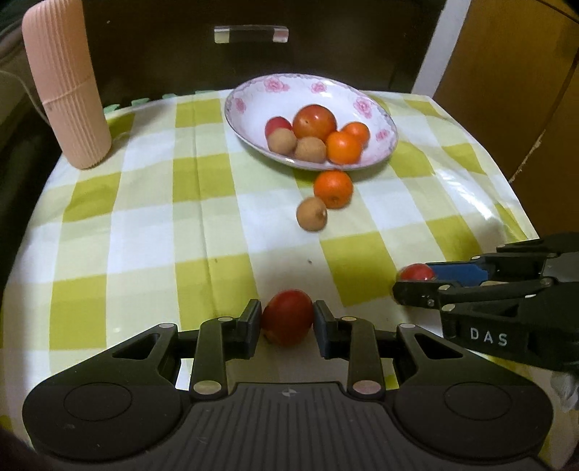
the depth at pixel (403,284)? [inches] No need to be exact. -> 7 in
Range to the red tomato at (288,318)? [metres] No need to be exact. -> 0.14 m
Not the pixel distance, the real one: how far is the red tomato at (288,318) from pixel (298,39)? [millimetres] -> 340 mm
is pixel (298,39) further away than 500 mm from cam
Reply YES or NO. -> NO
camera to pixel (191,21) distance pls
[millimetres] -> 228 mm
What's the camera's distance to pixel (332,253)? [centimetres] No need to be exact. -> 21 cm
